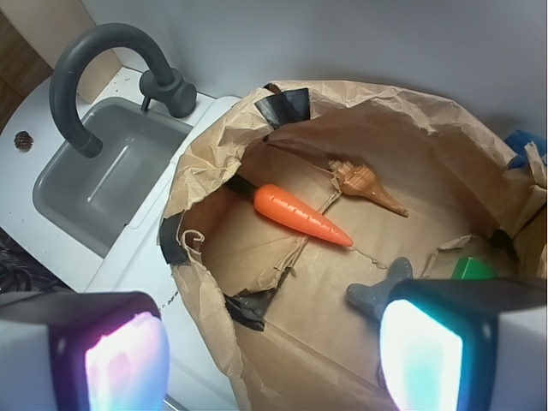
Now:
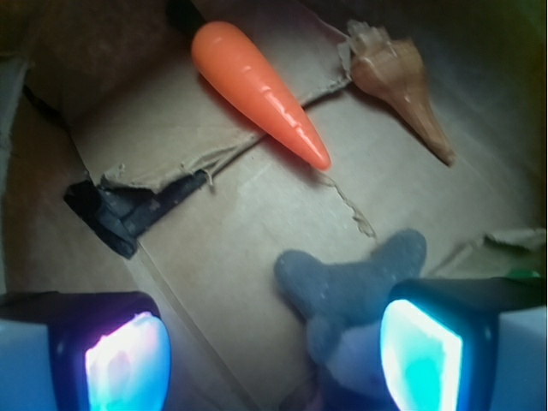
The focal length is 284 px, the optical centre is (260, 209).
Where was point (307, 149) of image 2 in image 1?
[339, 239]
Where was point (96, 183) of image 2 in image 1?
[231, 295]
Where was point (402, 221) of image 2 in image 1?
[396, 254]
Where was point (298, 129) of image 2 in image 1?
[331, 231]
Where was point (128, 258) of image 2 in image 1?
[262, 330]
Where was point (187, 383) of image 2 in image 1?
[326, 385]
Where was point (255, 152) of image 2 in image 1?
[307, 246]
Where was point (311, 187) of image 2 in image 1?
[344, 255]
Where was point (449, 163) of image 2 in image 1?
[406, 216]
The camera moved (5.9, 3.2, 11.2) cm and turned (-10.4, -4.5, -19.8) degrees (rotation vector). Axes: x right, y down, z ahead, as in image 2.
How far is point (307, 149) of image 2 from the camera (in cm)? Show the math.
In image 1: (339, 239)
Lens distortion: small
With the camera's turn undone = (339, 239) rotated by (10.4, 4.5, 19.8) degrees = (356, 218)
Parallax in y = 218 - 149 = 69 px
Pixels from centre = 218 - 209 = 9 px
Depth = (focal length * move down - pixels from centre * move ahead) / parallax = (284 * 3.2 - 9 * 11.2) / 69 = (908.8 - 100.8) / 69 = 808 / 69 = 11.7 cm
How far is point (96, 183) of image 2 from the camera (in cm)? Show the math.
In image 1: (231, 295)
Lens distortion: small
With the camera's turn undone = (231, 295) rotated by (10.4, 4.5, 19.8) degrees = (236, 231)
Parallax in x = 236 - 96 = 140 px
Pixels from centre = 236 - 260 = -24 px
Depth = (focal length * move right - pixels from centre * move ahead) / parallax = (284 * 5.9 - (-24) * 11.2) / 140 = (1675.6 - (-268.8)) / 140 = 1944.4 / 140 = 13.9 cm
